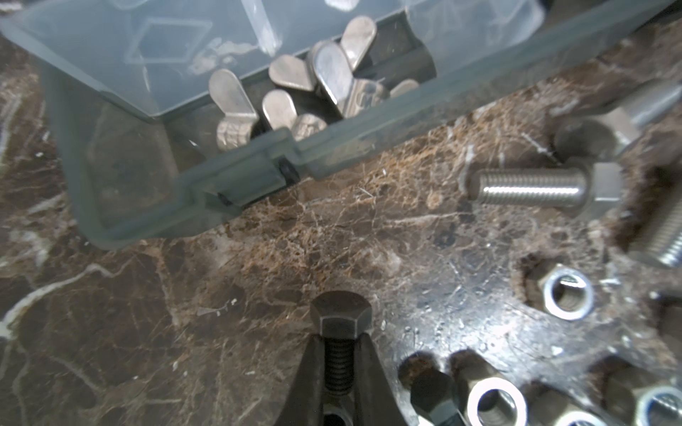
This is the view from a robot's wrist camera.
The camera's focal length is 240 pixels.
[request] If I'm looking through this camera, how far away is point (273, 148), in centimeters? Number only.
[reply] 7
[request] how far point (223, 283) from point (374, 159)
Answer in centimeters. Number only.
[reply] 10
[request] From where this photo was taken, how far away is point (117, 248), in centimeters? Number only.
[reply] 8
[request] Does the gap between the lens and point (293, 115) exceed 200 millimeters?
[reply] no
